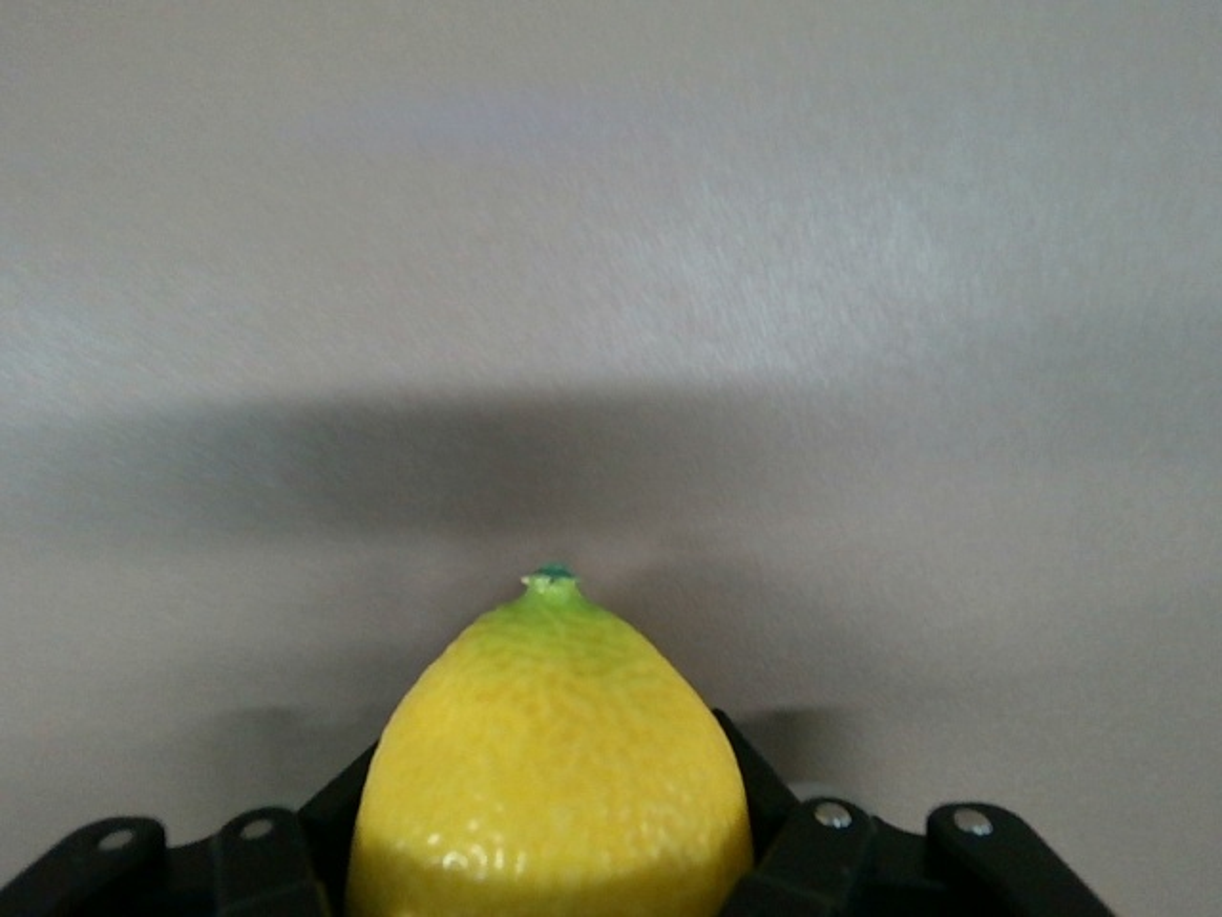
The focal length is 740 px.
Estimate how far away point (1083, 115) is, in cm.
13.4
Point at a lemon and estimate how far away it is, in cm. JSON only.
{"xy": [554, 774], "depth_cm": 10.1}
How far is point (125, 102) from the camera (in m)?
0.139
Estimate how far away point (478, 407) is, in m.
0.144
